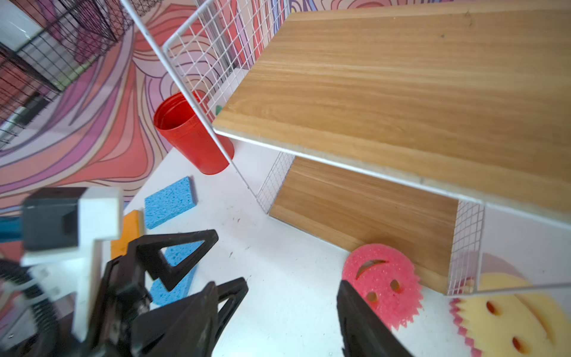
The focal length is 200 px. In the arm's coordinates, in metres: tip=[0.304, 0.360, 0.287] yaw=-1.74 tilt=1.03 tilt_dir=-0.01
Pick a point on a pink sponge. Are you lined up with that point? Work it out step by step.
Pink sponge: pixel (377, 269)
Going straight down, the gripper lands at: (315, 302)
Offset right in the image ≈ 0.094 m
Offset up in the image ≈ 0.035 m
Image right, in the arm's axes = (cos(yaw), sin(yaw)) = (cos(-1.74), sin(-1.74)) = (-0.168, -0.986)
Image up, in the arm's axes = (-sin(yaw), cos(yaw)) = (0.986, -0.168)
Move = offset right × image right + offset up × image up = 0.094 × (-0.168, -0.986) + 0.035 × (0.986, -0.168) = (0.019, -0.099) m
New position = tip + move = (0.304, 0.360) + (0.019, -0.099) = (0.323, 0.261) m
Length of the move = √(0.019² + (-0.099)²) = 0.101 m
Lined up (within 0.02 m)? 0.101 ≥ 0.02, so no
